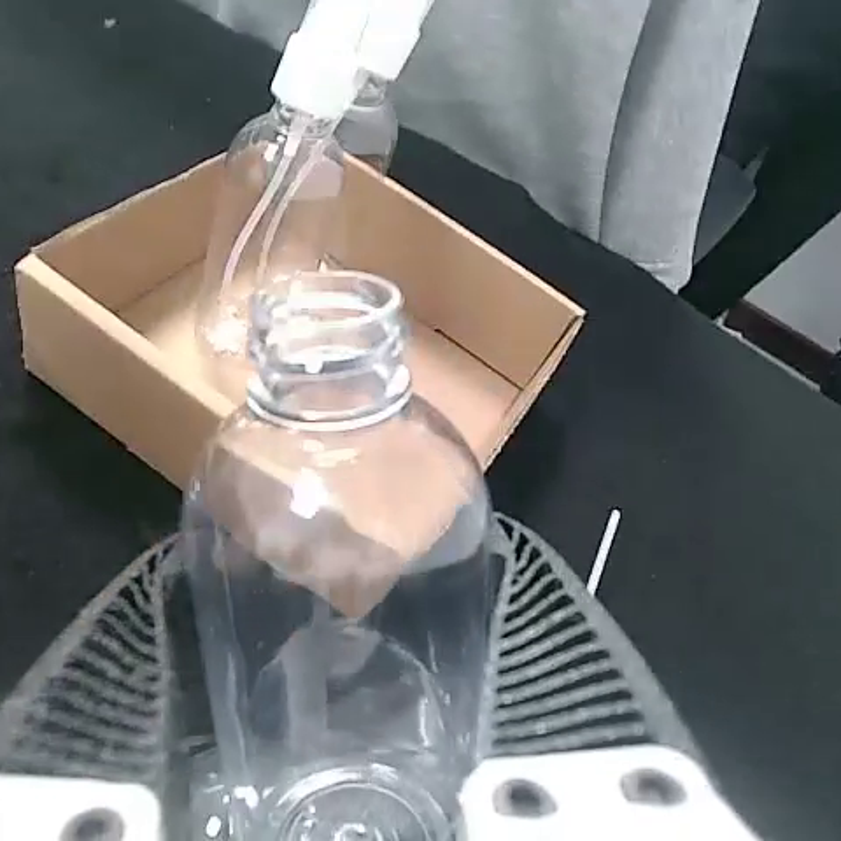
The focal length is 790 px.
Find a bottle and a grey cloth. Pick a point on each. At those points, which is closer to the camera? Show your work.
Bottle: at (284, 167), depth: about 26.4 cm
Grey cloth: at (587, 100), depth: about 36.3 cm
Depths: 26.4 < 36.3
Answer: bottle
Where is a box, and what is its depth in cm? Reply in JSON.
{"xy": [93, 340], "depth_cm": 25.5}
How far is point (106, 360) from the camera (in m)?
0.26
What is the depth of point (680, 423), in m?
0.37
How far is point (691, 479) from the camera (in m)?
0.35
